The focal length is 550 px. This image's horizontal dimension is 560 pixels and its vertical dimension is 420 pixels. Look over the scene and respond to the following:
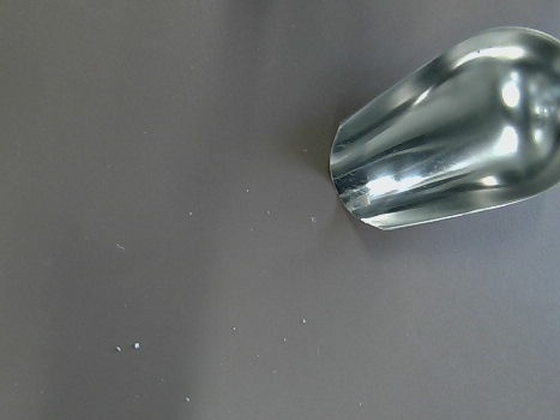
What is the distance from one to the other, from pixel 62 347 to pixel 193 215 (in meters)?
0.112

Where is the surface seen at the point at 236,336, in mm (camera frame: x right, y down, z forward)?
(-26, 78, 337)

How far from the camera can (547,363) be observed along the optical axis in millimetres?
344

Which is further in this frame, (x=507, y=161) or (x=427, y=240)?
(x=427, y=240)

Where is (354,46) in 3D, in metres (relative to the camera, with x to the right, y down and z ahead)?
(0.047, -0.102, 0.353)

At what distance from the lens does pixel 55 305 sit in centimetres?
33.3

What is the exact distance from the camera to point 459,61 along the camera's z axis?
1.058 ft

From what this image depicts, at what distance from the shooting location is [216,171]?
0.343 meters

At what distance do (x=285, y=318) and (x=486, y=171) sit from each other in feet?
0.482

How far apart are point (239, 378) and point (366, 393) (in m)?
0.079

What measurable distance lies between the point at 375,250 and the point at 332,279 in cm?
3.2

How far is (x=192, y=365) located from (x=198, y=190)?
10.7 cm

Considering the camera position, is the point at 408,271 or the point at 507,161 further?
the point at 408,271

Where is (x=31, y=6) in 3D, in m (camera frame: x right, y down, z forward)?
(-0.152, -0.124, 0.346)

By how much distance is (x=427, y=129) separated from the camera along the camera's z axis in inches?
12.87

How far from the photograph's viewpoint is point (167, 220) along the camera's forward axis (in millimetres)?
340

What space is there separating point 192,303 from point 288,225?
0.249 ft

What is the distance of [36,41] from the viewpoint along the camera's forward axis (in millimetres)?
344

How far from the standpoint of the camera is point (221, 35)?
1.147ft

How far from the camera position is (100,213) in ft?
1.109
